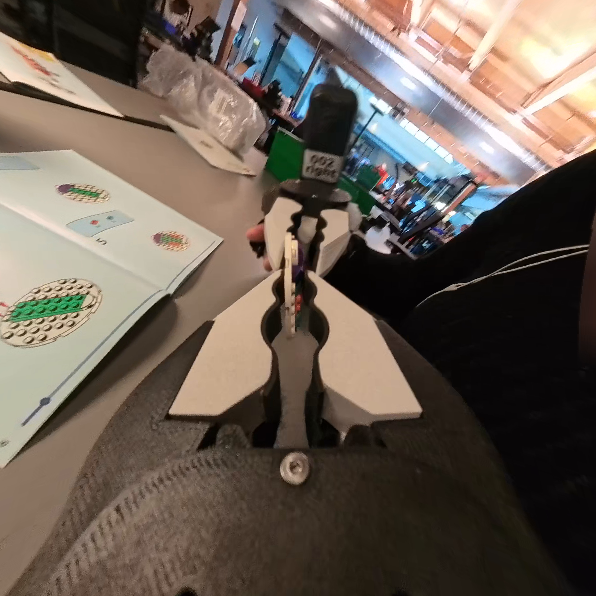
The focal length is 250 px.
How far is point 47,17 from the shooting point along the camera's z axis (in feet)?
4.27

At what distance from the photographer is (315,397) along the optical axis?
0.676ft

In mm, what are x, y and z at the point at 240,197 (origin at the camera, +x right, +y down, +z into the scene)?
(-100, -173, 432)

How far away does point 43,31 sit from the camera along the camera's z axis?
1.34m

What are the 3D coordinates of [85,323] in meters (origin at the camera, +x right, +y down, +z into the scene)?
(-0.112, 0.014, 0.132)

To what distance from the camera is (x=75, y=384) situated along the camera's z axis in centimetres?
11.7

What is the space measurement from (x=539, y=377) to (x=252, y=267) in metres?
0.26

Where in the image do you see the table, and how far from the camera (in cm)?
(200,190), 36.3 cm

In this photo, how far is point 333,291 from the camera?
4.46 inches

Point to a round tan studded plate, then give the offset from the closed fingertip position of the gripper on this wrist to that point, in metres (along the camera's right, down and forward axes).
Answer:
[289,290], offset (-0.004, 0.011, -0.030)

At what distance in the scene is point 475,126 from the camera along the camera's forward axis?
471.5 centimetres

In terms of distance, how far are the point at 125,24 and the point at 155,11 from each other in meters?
2.33

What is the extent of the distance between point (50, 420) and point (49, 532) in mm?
42

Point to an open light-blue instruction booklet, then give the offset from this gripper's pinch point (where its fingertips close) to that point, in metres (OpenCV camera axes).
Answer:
(80, 258), offset (-0.136, -0.010, 0.004)

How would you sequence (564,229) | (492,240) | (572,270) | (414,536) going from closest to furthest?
(414,536) → (572,270) → (564,229) → (492,240)

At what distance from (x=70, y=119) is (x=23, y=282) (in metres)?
0.30

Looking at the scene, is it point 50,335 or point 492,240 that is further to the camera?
point 492,240

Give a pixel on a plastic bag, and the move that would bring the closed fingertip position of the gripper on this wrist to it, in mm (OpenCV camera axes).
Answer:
(209, 97), offset (-199, -437, 411)

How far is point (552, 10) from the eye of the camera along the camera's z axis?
9.649ft

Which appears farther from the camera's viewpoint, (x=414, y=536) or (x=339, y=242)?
(x=339, y=242)

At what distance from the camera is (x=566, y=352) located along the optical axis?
0.495 feet
